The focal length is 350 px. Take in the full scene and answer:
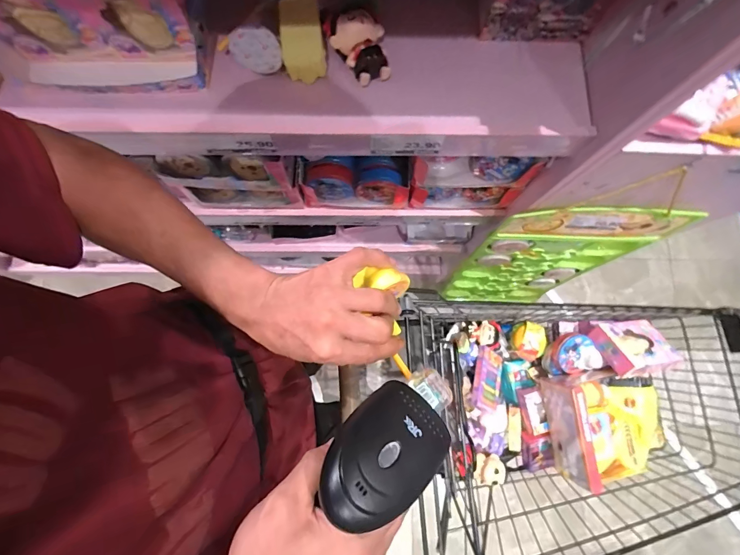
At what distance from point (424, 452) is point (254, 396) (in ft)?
0.738

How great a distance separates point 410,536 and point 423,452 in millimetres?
1335

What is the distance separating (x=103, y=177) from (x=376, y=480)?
323 mm

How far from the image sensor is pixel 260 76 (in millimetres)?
456

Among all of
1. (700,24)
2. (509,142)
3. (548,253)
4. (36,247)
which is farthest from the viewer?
(548,253)

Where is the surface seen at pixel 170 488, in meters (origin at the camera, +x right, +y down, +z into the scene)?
(-0.150, 0.159, 0.267)

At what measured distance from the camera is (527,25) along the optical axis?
45.0 cm

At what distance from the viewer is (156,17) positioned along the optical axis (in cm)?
39.4

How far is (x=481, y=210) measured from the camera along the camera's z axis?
2.356 ft

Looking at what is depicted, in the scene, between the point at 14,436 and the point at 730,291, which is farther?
the point at 730,291

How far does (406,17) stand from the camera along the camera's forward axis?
505mm

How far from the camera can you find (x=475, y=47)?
0.473m

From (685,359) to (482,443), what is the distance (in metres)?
0.473

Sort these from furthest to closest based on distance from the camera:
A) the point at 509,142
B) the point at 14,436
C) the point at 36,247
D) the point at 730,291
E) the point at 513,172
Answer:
the point at 730,291
the point at 513,172
the point at 509,142
the point at 36,247
the point at 14,436

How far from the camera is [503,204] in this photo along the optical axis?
0.702 m

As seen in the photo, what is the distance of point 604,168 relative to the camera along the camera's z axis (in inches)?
18.98

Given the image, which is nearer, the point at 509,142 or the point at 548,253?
the point at 509,142

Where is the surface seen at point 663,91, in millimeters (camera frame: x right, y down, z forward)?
(285, -180, 344)

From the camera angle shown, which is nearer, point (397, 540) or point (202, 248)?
point (202, 248)

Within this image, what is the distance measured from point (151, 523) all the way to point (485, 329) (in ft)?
2.506

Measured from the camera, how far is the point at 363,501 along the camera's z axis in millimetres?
200

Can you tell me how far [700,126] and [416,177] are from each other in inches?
14.24

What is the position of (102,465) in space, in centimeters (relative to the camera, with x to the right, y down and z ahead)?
(-17.8, 12.5, 23.6)
